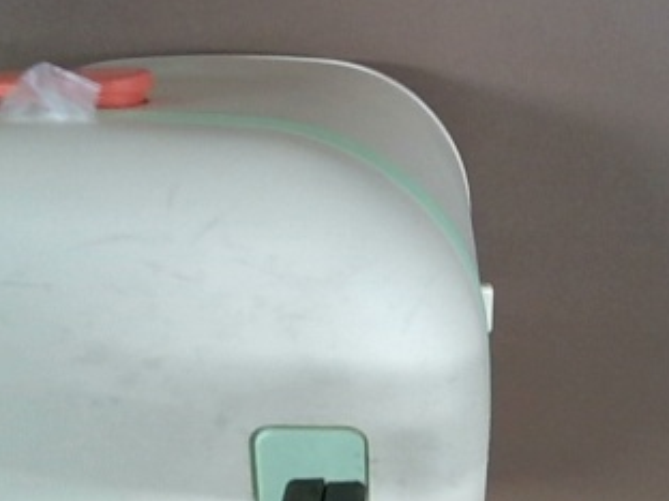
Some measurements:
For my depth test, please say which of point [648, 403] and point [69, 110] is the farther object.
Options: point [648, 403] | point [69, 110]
point [648, 403]
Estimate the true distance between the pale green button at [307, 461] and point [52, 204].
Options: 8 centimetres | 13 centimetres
8 centimetres
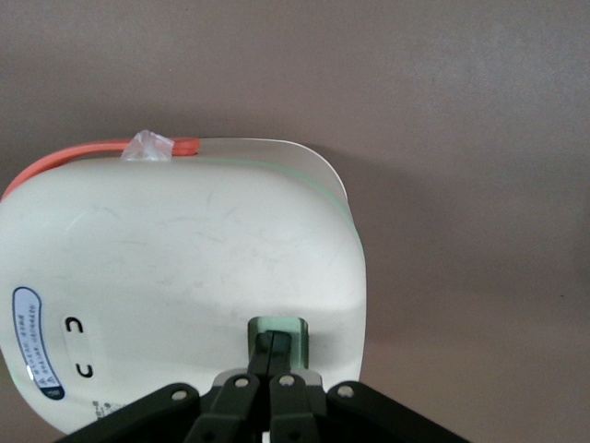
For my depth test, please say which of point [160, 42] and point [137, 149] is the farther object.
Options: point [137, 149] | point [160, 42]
point [160, 42]
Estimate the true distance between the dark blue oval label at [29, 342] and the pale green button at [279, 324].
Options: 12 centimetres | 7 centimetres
12 centimetres
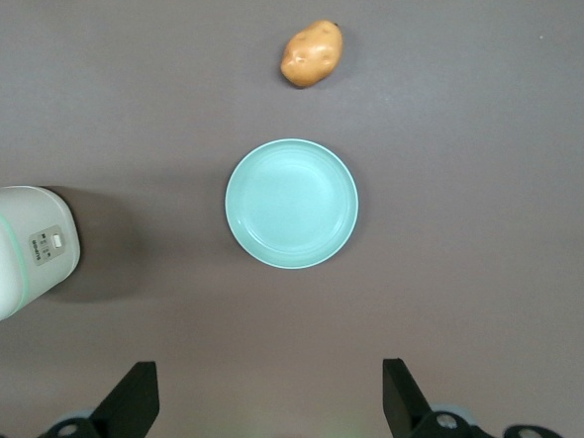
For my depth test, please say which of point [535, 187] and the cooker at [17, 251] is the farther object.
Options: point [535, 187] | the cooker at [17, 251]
point [535, 187]
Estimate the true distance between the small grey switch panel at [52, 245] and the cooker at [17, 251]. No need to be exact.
7 centimetres.
